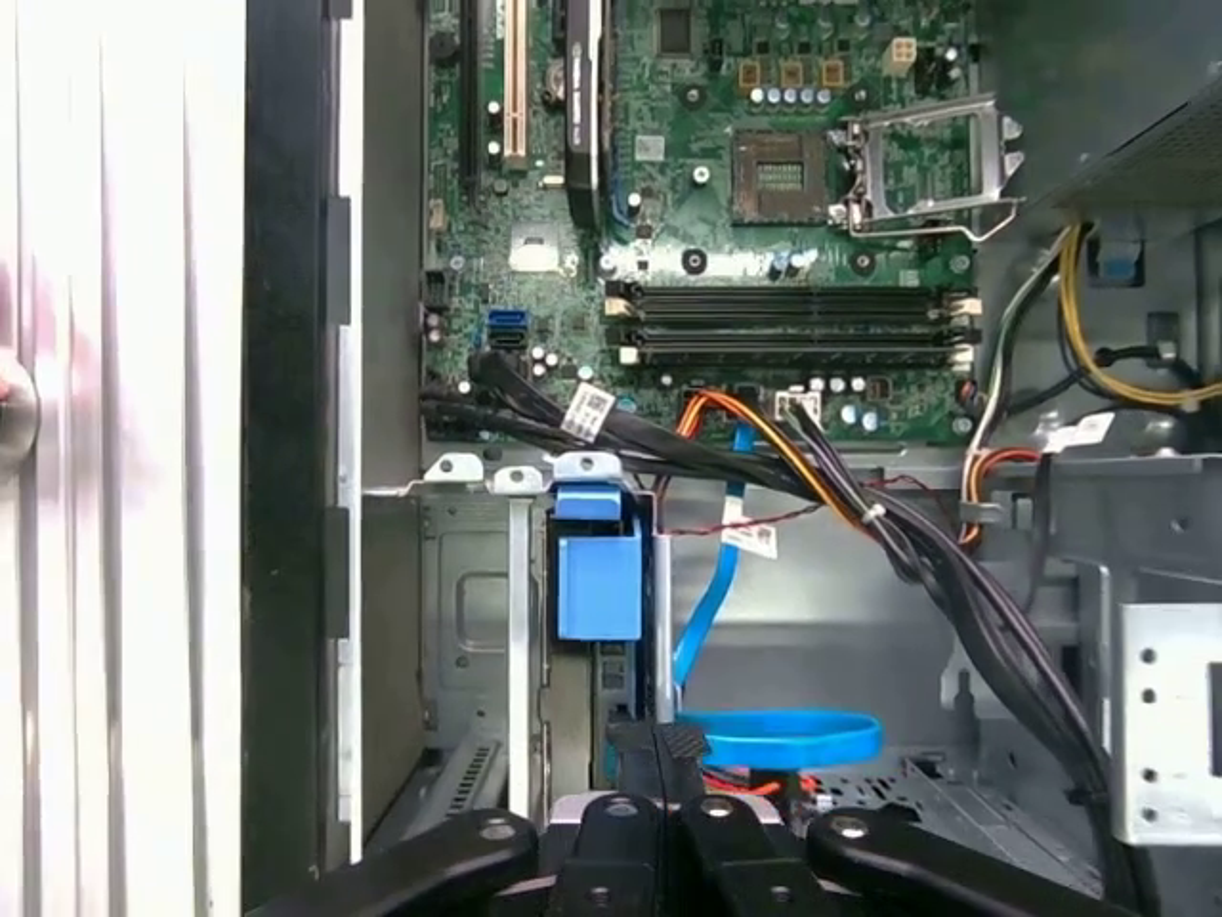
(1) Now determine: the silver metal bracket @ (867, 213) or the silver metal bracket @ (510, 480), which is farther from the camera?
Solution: the silver metal bracket @ (867, 213)
